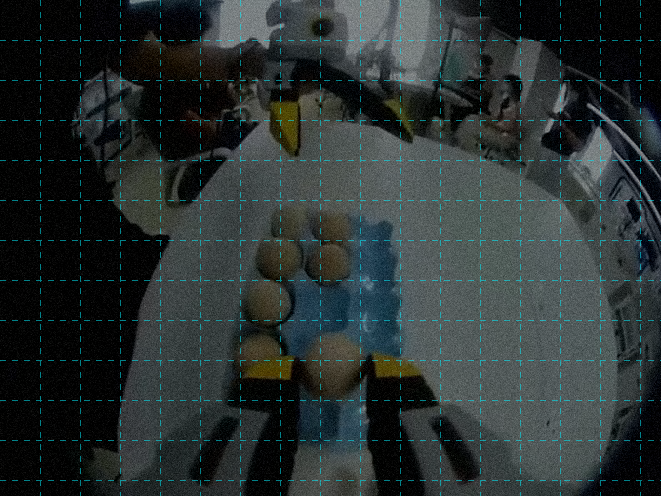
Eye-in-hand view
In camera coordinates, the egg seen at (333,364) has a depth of 0.101 m.
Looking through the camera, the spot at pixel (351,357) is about 0.106 m away.
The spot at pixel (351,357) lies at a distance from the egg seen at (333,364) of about 0.011 m.
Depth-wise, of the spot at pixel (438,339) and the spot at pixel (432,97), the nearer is the spot at pixel (438,339).
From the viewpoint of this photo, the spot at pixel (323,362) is 0.102 m away.
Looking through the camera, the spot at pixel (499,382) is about 0.165 m away.
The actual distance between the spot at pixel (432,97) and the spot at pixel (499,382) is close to 1.853 m.
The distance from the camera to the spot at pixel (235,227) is 0.267 m.
